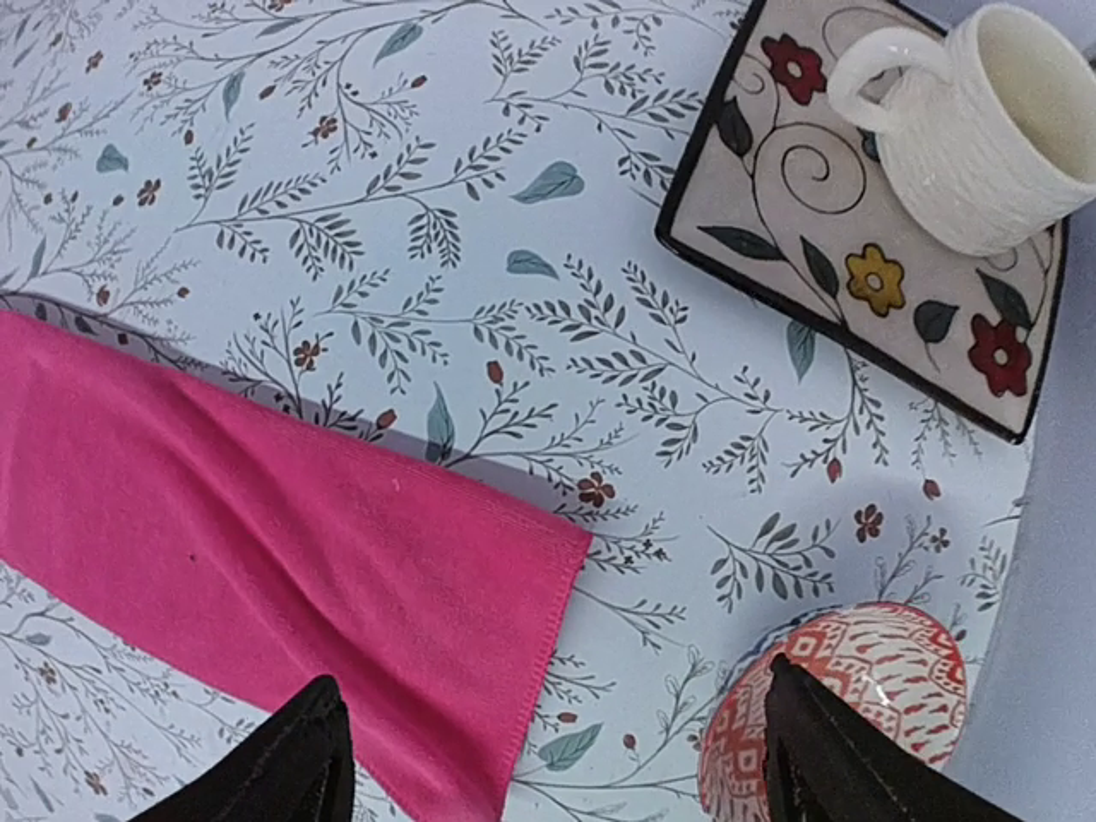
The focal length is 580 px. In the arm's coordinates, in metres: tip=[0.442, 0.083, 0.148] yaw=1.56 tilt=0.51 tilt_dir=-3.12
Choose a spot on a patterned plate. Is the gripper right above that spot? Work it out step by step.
Patterned plate: pixel (781, 206)
Going straight down, the gripper lands at: (562, 562)
Gap right in the picture ≈ 0.100 m
Gap up in the picture ≈ 0.147 m
Picture right, in the arm's axes = (cos(yaw), sin(yaw)) = (cos(1.56), sin(1.56)) = (0.011, 1.000)
Picture up, in the arm's axes = (-sin(yaw), cos(yaw)) = (-1.000, 0.011)
Move = gap right × picture right + gap up × picture up = 0.100 × (0.011, 1.000) + 0.147 × (-1.000, 0.011) = (-0.146, 0.102) m
New position = tip + move = (0.442, 0.083) + (-0.146, 0.102) = (0.296, 0.185) m
Distance to move = √((-0.146)² + 0.102²) = 0.178 m
Lined up (within 0.02 m)? 0.178 ≥ 0.02, so no
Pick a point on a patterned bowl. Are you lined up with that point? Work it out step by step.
Patterned bowl: pixel (881, 655)
Going straight down, the gripper lands at: (562, 562)
Gap right in the picture ≈ 0.131 m
Gap up in the picture ≈ -0.047 m
Picture right, in the arm's axes = (cos(yaw), sin(yaw)) = (cos(1.56), sin(1.56)) = (0.011, 1.000)
Picture up, in the arm's axes = (-sin(yaw), cos(yaw)) = (-1.000, 0.011)
Move = gap right × picture right + gap up × picture up = 0.131 × (0.011, 1.000) + (-0.047) × (-1.000, 0.011) = (0.048, 0.130) m
New position = tip + move = (0.442, 0.083) + (0.048, 0.130) = (0.490, 0.213) m
Distance to move = √(0.048² + 0.130²) = 0.139 m
Lined up (within 0.02 m)? 0.139 ≥ 0.02, so no
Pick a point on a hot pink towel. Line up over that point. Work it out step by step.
Hot pink towel: pixel (261, 548)
Going straight down, the gripper lands at: (562, 562)
Gap right in the picture ≈ -0.133 m
Gap up in the picture ≈ 0.002 m
Picture right, in the arm's axes = (cos(yaw), sin(yaw)) = (cos(1.56), sin(1.56)) = (0.011, 1.000)
Picture up, in the arm's axes = (-sin(yaw), cos(yaw)) = (-1.000, 0.011)
Move = gap right × picture right + gap up × picture up = -0.133 × (0.011, 1.000) + 0.002 × (-1.000, 0.011) = (-0.003, -0.133) m
New position = tip + move = (0.442, 0.083) + (-0.003, -0.133) = (0.439, -0.050) m
Distance to move = √((-0.003)² + (-0.133)²) = 0.133 m
Lined up before the move (within 0.02 m)? 0.133 ≥ 0.02, so no
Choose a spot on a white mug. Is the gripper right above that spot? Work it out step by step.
White mug: pixel (987, 124)
Going straight down, the gripper lands at: (562, 562)
Gap right in the picture ≈ 0.167 m
Gap up in the picture ≈ 0.160 m
Picture right, in the arm's axes = (cos(yaw), sin(yaw)) = (cos(1.56), sin(1.56)) = (0.011, 1.000)
Picture up, in the arm's axes = (-sin(yaw), cos(yaw)) = (-1.000, 0.011)
Move = gap right × picture right + gap up × picture up = 0.167 × (0.011, 1.000) + 0.160 × (-1.000, 0.011) = (-0.158, 0.169) m
New position = tip + move = (0.442, 0.083) + (-0.158, 0.169) = (0.284, 0.252) m
Distance to move = √((-0.158)² + 0.169²) = 0.231 m
Lined up (within 0.02 m)? 0.231 ≥ 0.02, so no
